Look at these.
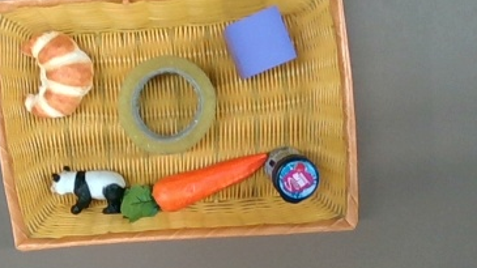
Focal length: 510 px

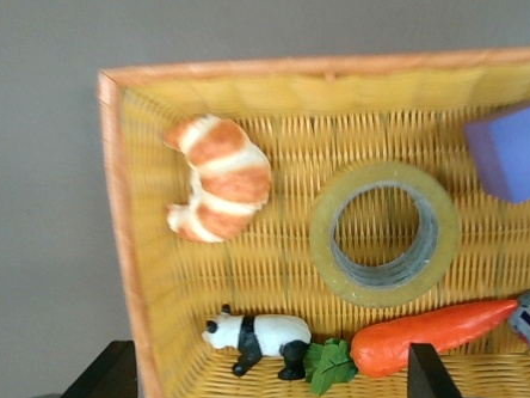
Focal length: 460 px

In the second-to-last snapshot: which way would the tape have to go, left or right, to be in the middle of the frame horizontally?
right

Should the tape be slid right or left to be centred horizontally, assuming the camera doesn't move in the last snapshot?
left

